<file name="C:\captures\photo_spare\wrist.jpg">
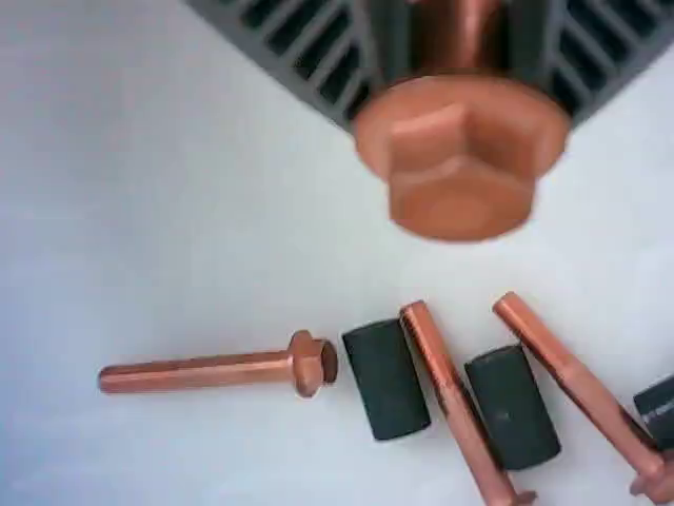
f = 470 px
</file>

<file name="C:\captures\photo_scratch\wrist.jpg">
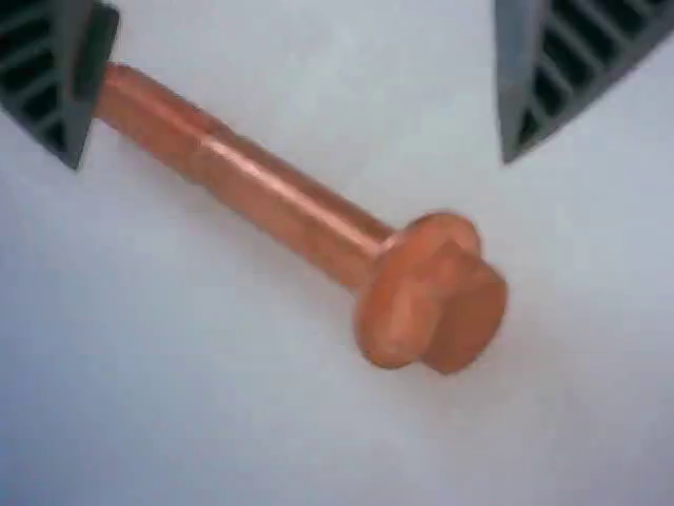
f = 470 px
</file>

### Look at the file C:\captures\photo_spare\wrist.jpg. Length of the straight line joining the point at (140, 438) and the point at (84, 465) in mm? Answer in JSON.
{"estimate_mm": 31}

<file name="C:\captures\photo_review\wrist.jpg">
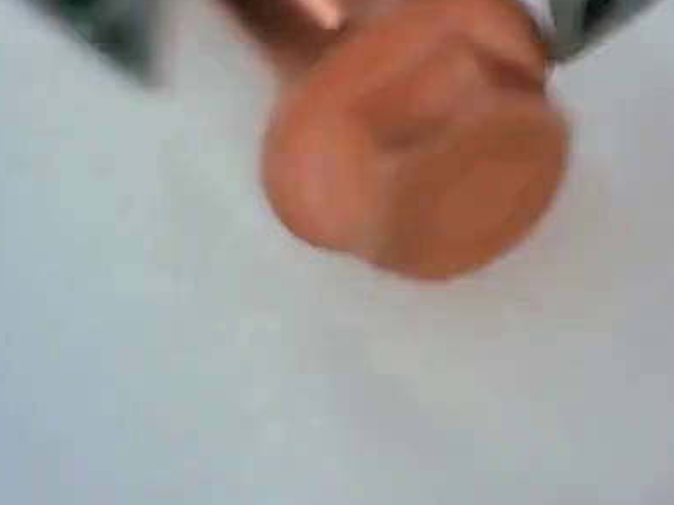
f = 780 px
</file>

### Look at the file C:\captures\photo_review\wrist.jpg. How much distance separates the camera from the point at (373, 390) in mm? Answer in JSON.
{"estimate_mm": 166}

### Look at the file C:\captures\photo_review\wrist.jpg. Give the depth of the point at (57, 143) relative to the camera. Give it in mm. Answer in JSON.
{"estimate_mm": 131}

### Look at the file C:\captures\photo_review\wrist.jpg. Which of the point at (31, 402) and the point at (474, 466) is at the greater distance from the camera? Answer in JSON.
{"estimate": "point at (474, 466)"}

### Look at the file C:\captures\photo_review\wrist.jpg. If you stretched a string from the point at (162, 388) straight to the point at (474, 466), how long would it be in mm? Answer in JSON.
{"estimate_mm": 72}

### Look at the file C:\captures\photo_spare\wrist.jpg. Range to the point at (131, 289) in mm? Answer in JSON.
{"estimate_mm": 222}

